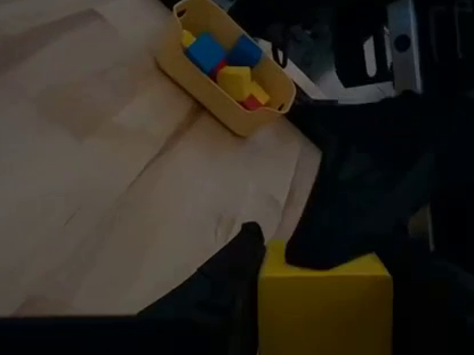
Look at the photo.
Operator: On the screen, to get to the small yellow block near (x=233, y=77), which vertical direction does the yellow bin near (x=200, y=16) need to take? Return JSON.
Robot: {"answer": "down"}
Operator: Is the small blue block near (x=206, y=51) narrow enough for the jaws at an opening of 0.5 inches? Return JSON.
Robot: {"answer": false}
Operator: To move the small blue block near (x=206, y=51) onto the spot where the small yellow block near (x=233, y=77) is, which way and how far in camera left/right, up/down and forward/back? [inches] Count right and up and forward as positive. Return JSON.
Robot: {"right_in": 0.9, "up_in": -0.7, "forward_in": 1.0}
